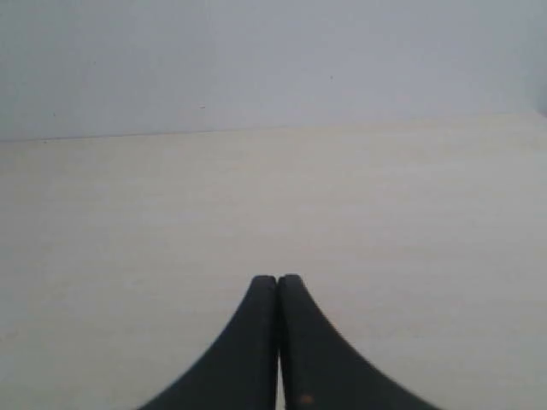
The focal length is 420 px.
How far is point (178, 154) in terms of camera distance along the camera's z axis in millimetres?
656

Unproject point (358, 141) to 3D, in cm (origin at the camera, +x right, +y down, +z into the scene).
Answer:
(13.5, -7.4, 66.0)

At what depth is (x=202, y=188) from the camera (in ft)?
1.847

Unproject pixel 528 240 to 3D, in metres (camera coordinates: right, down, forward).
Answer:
(0.261, 0.053, 0.434)

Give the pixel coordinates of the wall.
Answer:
(273,60)

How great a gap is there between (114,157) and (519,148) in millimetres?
599

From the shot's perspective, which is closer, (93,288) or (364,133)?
(93,288)

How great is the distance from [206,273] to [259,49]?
394mm

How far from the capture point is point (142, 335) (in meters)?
0.359

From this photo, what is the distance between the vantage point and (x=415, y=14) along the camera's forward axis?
63.6 centimetres

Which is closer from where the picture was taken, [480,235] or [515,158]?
[480,235]

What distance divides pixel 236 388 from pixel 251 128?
67.9cm

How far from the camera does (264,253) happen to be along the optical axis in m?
0.441

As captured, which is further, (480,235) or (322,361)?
(480,235)

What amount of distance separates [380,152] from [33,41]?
559 millimetres

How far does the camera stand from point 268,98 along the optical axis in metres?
0.710

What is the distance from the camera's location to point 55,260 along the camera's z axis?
17.74 inches

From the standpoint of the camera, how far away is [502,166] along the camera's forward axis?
1.865 feet
